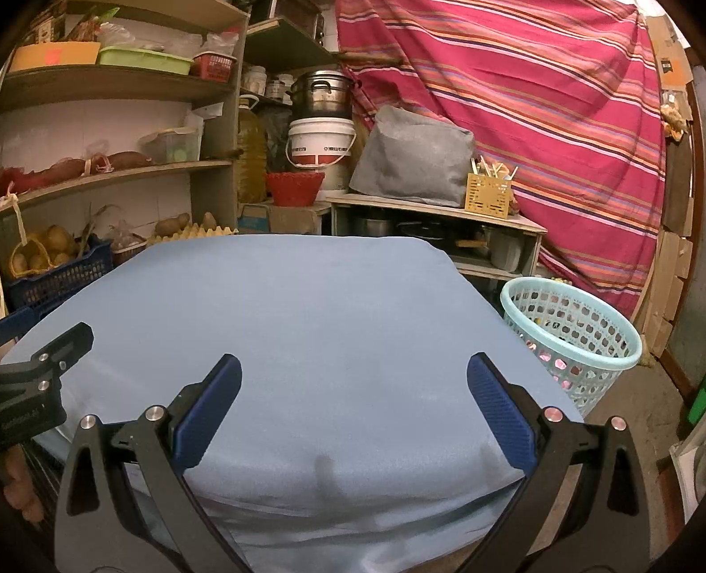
Question: I'm trying to figure out how much farther back the point at (382, 214) is than the point at (187, 370). Any idea? Tell me briefly.
Answer: Around 0.839 m, I think.

Question: Is the point at (270, 409) located more distant from the camera compared to the point at (365, 221)?
Answer: No.

Question: From where this photo was taken, how far away is the point at (443, 465)? Tell me briefly.
Answer: Somewhere near 0.148 m.

Question: So how far away from us is the point at (439, 495) in this picture? Tell me briefly.
Answer: 0.138 m or so.

Question: Find the depth of the point at (380, 49). Tell me briefly.
Answer: 0.979 m.

